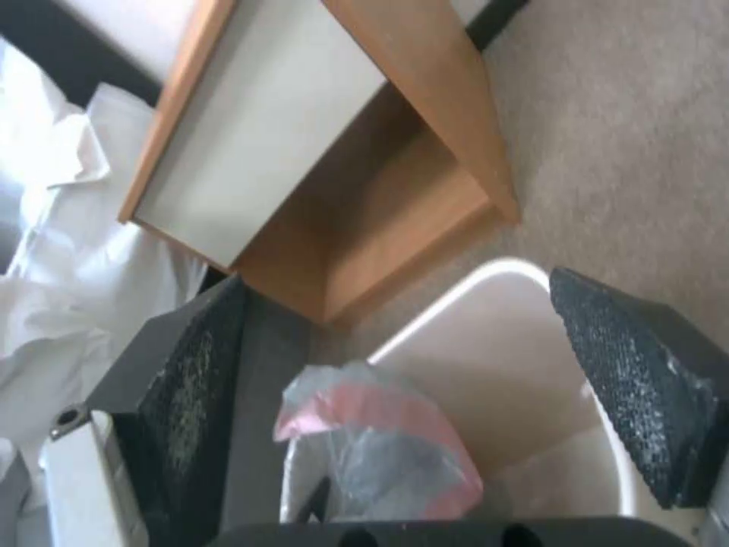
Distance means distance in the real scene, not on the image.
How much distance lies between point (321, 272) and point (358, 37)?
0.467 metres

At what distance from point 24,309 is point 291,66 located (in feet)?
1.185

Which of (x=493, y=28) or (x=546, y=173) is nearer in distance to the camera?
(x=546, y=173)

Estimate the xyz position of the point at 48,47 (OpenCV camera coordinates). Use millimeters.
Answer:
(-555, -300, 644)

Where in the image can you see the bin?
(493, 357)

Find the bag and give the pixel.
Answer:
[379,442]

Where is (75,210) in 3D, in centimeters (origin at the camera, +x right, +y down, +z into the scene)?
(-44.2, -7.3, 56.1)

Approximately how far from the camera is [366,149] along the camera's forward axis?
32.79 inches

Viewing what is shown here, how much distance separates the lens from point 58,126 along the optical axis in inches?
23.55

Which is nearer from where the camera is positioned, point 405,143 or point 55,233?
point 55,233

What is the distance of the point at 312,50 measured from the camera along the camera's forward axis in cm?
38.1

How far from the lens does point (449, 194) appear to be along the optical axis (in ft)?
2.003

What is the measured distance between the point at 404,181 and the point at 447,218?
0.139 m

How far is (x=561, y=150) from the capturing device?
548mm

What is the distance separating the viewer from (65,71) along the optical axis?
664mm

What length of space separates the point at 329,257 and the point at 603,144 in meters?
0.520

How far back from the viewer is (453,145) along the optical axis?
1.532 feet

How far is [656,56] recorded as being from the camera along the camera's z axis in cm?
48.8
